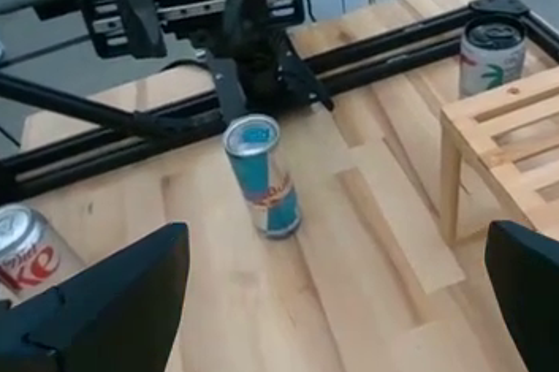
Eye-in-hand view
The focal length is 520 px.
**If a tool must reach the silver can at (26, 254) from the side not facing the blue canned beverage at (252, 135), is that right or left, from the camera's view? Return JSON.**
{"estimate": "left"}

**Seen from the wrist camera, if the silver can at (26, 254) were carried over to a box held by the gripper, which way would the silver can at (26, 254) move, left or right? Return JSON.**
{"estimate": "right"}

